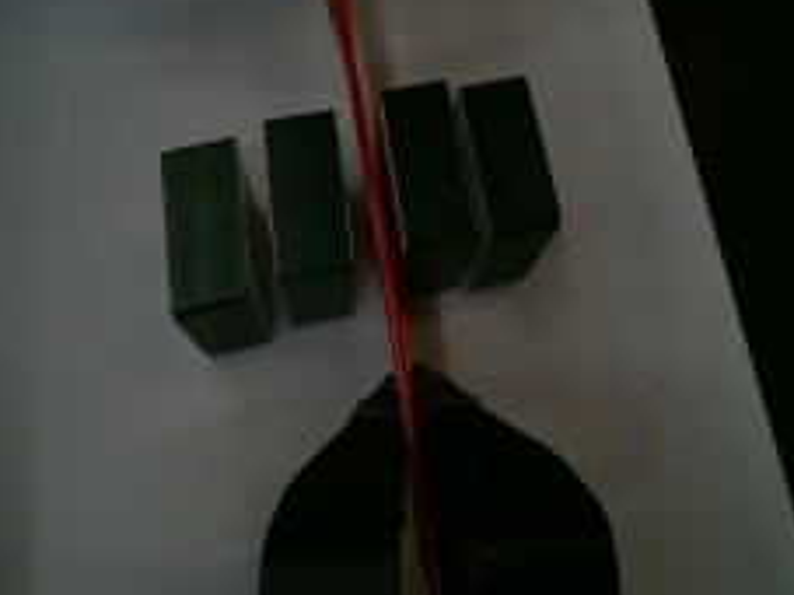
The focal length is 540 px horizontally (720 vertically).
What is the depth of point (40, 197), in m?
0.15
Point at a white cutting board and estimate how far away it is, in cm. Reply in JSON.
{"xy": [113, 50], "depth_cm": 16.7}
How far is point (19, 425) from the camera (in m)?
0.14
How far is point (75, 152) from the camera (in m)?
0.16
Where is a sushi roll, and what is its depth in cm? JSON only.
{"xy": [225, 246], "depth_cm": 11.8}
